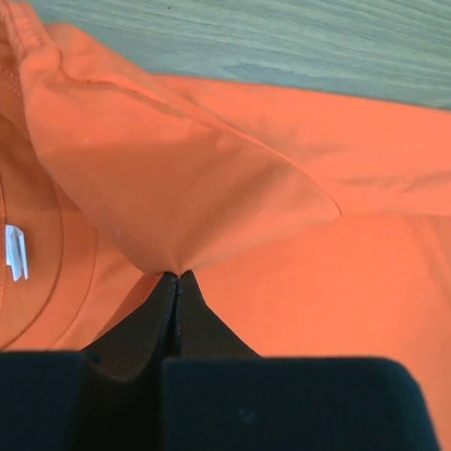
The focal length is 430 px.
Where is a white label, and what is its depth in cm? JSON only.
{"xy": [15, 250], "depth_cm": 25.5}
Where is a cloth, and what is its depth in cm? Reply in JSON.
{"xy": [341, 224], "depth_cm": 34.4}
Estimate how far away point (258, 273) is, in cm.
32.4
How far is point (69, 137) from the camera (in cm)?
20.4
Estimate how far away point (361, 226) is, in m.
0.352
